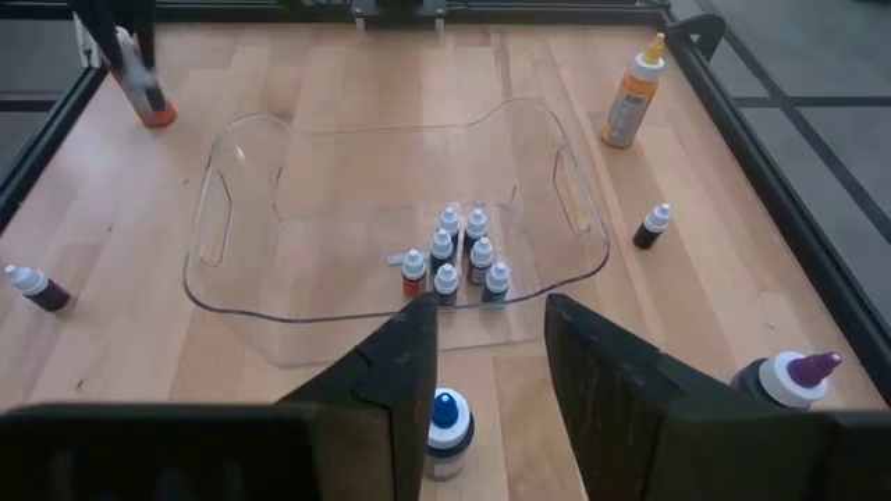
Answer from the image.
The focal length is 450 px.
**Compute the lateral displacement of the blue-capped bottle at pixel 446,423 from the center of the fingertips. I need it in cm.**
Left: 1.1 cm

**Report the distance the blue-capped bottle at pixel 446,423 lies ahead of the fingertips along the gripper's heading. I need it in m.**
Roughly 0.090 m

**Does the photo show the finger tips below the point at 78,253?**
Yes

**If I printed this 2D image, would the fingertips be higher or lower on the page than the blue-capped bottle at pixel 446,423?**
Higher

